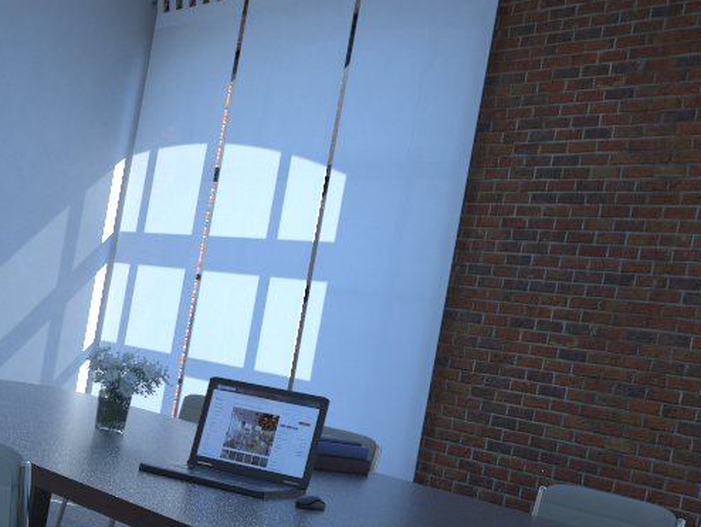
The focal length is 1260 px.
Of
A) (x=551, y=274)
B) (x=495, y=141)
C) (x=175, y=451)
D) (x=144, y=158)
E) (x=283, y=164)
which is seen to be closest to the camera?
(x=175, y=451)

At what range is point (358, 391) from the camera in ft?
24.2

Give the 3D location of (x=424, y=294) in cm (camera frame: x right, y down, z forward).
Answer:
(42, 18, 711)

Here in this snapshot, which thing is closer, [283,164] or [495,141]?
[495,141]

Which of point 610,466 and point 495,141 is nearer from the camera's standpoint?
point 610,466

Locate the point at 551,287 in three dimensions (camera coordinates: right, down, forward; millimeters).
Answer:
(1025, 128, 6524)

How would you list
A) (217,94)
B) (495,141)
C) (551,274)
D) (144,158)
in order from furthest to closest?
(144,158) → (217,94) → (495,141) → (551,274)

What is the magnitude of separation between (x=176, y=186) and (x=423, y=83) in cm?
259

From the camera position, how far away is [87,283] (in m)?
9.84

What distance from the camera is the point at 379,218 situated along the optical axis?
297 inches

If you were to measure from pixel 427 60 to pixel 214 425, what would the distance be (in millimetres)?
4265

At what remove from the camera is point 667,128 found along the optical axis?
20.3 feet

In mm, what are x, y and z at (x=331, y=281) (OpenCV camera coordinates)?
(-119, 115, 7764)

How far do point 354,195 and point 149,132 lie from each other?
2.65m

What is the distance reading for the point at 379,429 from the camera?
7.18 metres

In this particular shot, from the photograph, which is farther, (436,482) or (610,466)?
(436,482)

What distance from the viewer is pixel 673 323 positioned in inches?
233

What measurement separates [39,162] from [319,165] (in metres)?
2.62

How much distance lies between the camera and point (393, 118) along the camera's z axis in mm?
7608

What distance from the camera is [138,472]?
3.31 meters

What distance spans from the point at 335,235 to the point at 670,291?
245cm

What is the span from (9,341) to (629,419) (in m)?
5.21

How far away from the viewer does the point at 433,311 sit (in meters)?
7.03
